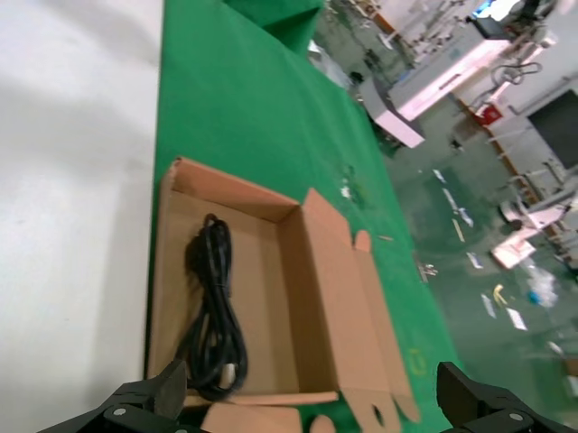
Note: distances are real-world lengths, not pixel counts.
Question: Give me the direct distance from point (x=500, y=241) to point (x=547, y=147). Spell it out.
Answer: Nine feet.

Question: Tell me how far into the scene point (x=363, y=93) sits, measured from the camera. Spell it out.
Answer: Ten feet.

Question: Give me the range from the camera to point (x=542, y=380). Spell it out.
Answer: Ten feet.

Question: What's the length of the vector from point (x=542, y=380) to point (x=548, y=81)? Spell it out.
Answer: Seventeen feet.

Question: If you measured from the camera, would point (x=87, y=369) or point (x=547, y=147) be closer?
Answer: Point (x=87, y=369).

